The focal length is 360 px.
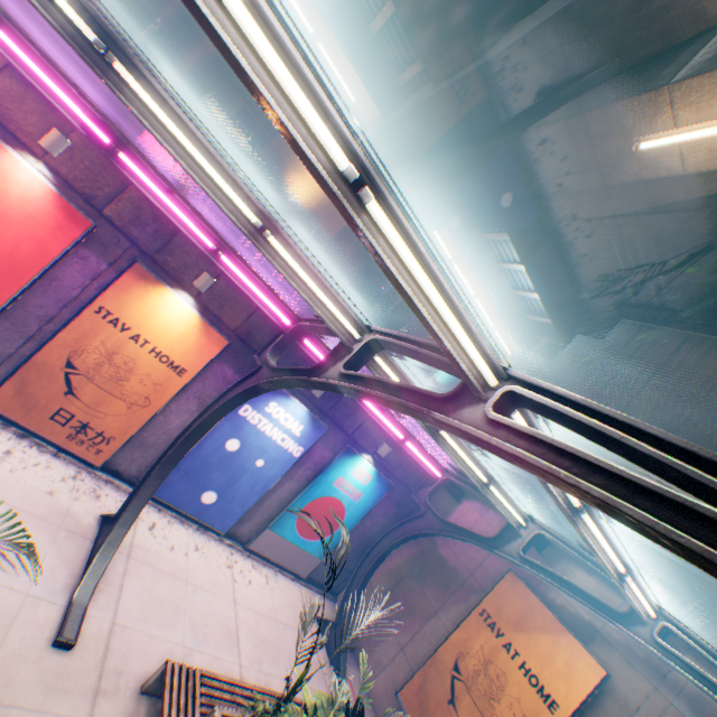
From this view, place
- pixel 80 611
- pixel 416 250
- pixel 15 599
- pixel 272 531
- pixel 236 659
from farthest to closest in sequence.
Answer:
pixel 272 531, pixel 236 659, pixel 80 611, pixel 15 599, pixel 416 250

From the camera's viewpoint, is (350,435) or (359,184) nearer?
(359,184)

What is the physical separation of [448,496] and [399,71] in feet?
51.6

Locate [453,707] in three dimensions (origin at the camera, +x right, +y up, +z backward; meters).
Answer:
(2.22, -8.17, -8.39)

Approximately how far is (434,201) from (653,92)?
7125 mm

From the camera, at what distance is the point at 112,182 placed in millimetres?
7324

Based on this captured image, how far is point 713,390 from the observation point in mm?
10203

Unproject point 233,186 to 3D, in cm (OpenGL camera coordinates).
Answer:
(-164, 226, -471)

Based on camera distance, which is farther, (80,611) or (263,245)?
(80,611)

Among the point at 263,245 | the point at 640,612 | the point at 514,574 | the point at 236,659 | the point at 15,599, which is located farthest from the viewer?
the point at 514,574

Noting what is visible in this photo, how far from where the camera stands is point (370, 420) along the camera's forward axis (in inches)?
452

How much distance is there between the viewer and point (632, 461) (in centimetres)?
254

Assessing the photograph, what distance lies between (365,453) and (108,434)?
7.14m

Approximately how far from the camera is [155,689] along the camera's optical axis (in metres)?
5.94

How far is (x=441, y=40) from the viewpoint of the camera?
9234 millimetres

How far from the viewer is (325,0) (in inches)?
461

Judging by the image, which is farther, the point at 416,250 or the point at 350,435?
the point at 350,435

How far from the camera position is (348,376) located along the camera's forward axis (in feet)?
17.9

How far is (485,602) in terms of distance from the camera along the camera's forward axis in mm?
9406

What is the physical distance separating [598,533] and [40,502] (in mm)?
9897

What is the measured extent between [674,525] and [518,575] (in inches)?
356

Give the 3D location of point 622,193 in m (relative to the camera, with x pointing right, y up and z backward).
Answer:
(6.05, 3.79, -8.22)

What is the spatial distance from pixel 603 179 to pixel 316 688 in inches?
526
